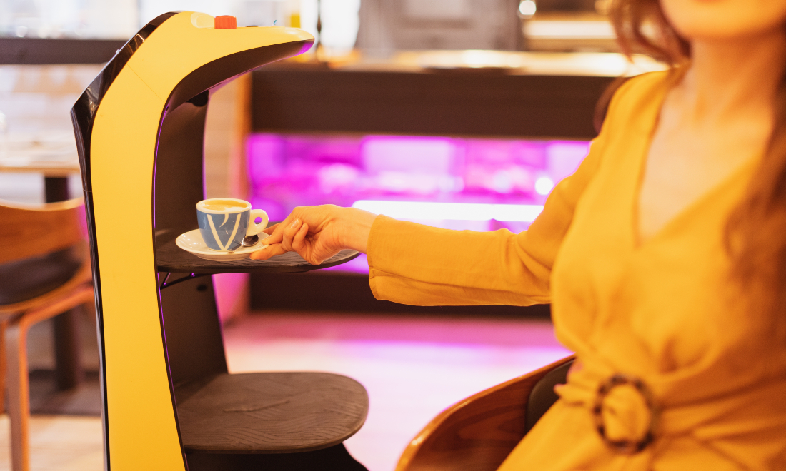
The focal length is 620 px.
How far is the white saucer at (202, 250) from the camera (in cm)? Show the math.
Edges: (175, 241), (268, 245)
Actual size ≈ 14.0 cm
Size in pixels = √((268 - 175)² + (245 - 241)²) = 93 px
Depth = focal length × actual size / size in pixels = 620 × 14.0 / 93 = 93.3 cm
